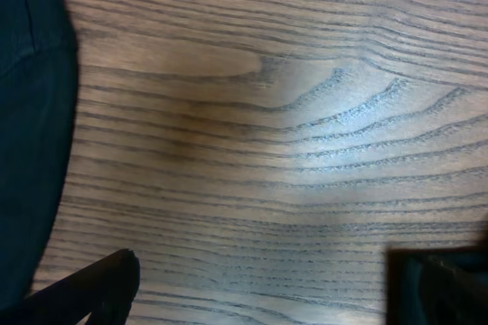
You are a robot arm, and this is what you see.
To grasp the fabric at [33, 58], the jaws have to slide left.
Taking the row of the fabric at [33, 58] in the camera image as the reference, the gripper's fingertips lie below it.
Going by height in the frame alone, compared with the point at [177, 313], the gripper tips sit higher.
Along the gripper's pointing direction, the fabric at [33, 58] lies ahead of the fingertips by 6.7 centimetres.
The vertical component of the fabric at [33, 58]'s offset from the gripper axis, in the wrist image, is 5.7 centimetres up.
